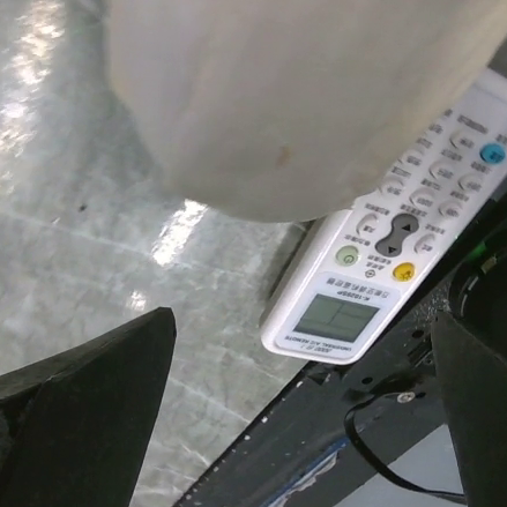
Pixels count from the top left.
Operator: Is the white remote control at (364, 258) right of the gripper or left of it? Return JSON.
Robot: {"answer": "right"}
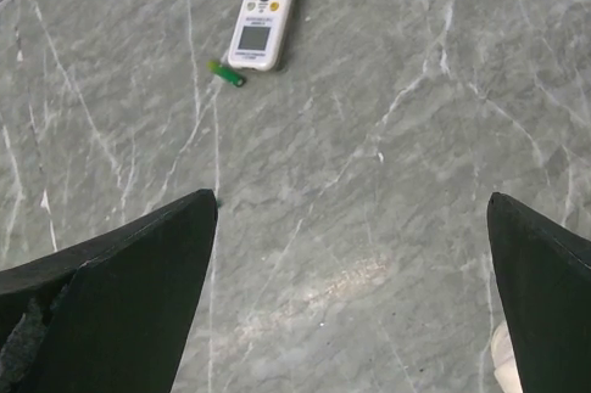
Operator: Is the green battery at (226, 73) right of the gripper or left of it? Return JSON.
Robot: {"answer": "left"}
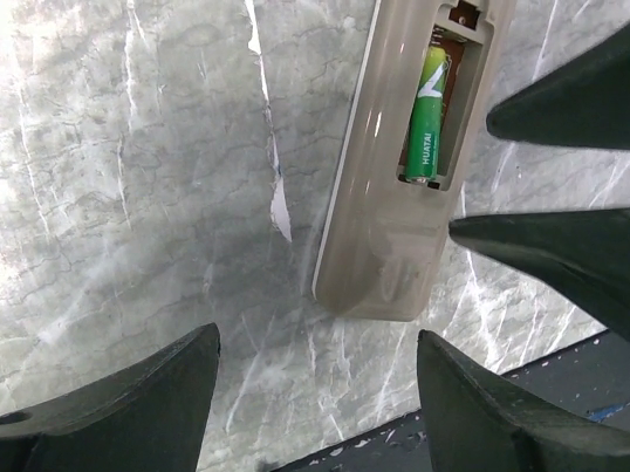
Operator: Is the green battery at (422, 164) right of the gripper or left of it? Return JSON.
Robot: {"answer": "right"}
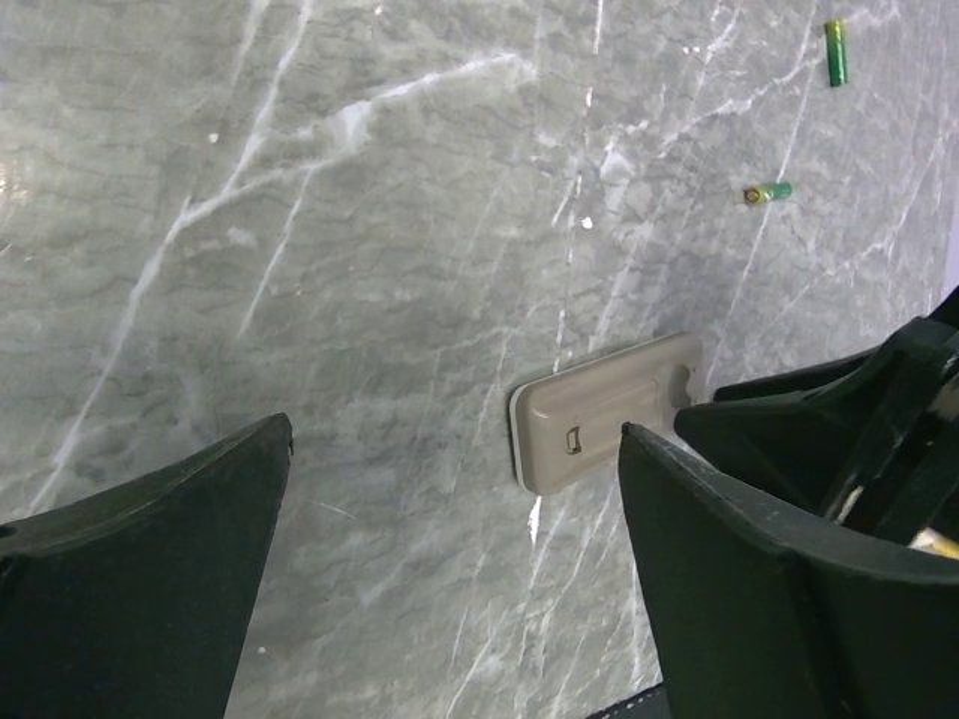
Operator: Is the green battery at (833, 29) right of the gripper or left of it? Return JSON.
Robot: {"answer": "right"}
